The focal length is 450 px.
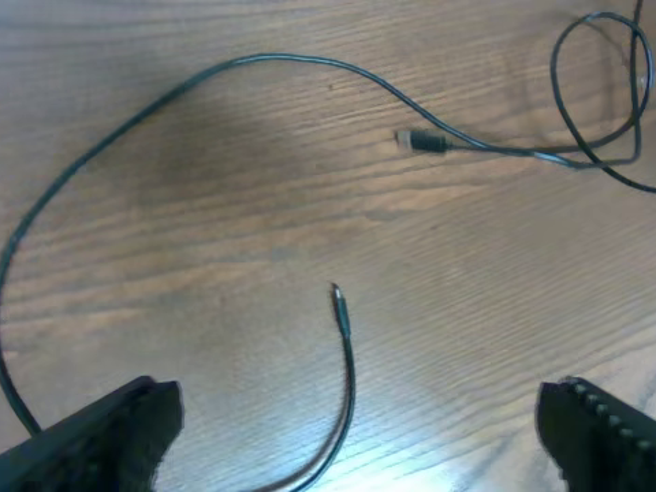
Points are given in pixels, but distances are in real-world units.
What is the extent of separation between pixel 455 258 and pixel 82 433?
0.30 m

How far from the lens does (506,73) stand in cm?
38.8

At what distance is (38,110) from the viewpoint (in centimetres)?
32.1

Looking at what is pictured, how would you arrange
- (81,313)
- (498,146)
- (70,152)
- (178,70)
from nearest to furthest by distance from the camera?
1. (81,313)
2. (70,152)
3. (178,70)
4. (498,146)

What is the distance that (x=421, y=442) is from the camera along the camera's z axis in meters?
0.31

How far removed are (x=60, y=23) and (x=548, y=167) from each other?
1.312 ft

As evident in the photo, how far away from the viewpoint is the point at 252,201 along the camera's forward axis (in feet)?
1.08

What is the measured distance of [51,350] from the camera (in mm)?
288

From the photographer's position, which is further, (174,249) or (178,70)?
(178,70)

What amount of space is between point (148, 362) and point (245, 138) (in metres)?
0.17

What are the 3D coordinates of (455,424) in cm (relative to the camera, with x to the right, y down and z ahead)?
(9.2, 12.9, 31.2)

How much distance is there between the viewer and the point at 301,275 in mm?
321

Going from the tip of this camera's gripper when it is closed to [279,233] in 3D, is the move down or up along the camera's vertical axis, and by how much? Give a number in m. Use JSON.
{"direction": "up", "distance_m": 0.043}

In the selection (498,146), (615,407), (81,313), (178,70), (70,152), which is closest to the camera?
(615,407)

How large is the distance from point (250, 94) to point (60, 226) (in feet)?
0.53

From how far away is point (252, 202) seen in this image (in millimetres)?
328

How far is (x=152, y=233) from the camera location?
1.027 ft

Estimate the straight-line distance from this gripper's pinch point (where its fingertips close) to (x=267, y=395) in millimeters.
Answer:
220

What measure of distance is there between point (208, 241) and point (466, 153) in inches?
8.56

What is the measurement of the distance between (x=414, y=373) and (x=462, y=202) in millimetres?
140

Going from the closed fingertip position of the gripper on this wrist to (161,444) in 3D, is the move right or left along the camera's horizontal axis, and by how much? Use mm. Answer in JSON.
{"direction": "left", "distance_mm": 40}

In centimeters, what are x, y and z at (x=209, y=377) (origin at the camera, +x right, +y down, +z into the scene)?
(-7.7, 8.7, 29.7)

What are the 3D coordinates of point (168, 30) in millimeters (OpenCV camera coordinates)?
(-121, -165, 349)

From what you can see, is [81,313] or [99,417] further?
[81,313]

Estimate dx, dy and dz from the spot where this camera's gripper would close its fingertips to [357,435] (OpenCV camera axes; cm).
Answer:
(1.4, 9.5, 20.7)

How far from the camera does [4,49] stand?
1.073ft

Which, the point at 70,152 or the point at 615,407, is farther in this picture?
the point at 70,152
